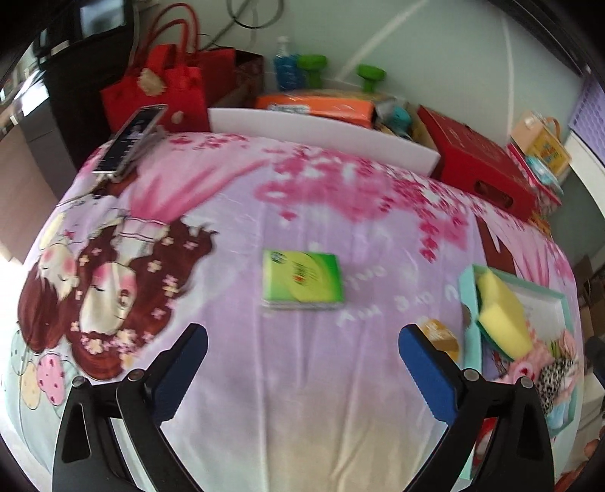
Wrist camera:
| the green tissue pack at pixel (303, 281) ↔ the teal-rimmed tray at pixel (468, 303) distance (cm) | 18.0 |
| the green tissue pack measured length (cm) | 6.6 |
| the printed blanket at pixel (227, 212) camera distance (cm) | 24.4 |
